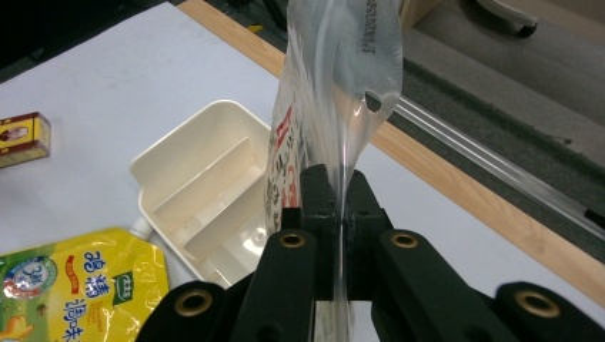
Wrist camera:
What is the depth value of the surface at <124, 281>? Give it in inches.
About 12.4 inches.
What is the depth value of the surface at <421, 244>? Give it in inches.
About 2.7 inches.
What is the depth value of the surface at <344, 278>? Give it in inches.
About 3.2 inches.
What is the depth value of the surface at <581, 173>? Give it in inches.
About 43.3 inches.
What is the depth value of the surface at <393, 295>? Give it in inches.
About 2.4 inches.
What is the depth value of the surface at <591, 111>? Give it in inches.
About 48.6 inches.
